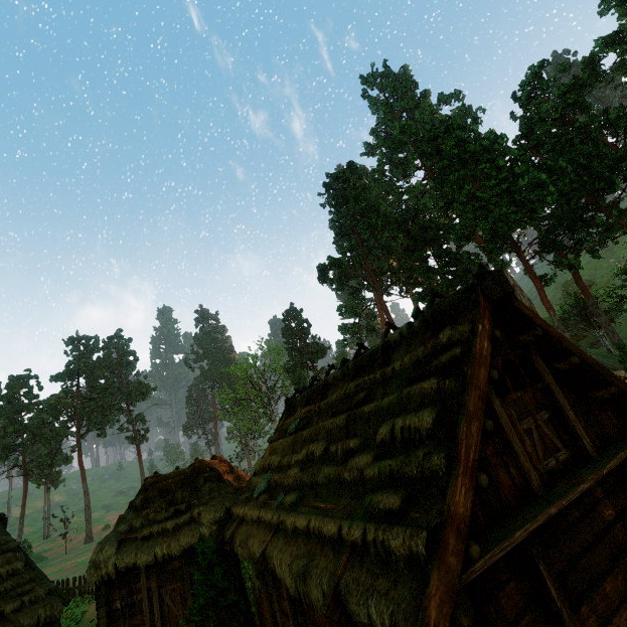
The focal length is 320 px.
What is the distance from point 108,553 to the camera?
44.9 feet

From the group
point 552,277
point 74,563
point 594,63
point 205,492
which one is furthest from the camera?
point 74,563

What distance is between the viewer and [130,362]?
66.2 meters

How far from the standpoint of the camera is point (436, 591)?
3.73 metres

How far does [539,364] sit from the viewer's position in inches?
286

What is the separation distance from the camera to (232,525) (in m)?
12.6

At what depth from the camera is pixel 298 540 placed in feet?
24.2

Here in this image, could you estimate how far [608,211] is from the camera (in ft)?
88.9

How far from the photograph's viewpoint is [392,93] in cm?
5518

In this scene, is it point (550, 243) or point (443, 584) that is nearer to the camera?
point (443, 584)

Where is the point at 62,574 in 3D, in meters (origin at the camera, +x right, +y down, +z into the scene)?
(-26.71, 27.74, 34.18)

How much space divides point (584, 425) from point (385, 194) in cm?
5722

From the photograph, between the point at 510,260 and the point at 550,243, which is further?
the point at 510,260

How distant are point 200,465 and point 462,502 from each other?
15.1 m

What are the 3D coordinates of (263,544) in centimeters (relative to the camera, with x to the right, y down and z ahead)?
(-137, 625, 873)

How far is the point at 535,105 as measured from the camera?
108 feet

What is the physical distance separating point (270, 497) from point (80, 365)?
214 ft

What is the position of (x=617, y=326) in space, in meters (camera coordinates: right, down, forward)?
(40.29, 1.73, 43.25)

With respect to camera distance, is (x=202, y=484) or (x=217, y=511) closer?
(x=217, y=511)

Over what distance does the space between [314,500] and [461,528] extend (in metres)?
4.51

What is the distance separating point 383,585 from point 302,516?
134 inches

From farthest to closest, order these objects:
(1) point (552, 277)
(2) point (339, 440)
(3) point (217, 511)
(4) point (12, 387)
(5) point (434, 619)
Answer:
(4) point (12, 387) > (1) point (552, 277) > (3) point (217, 511) > (2) point (339, 440) > (5) point (434, 619)

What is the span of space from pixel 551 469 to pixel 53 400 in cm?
6717
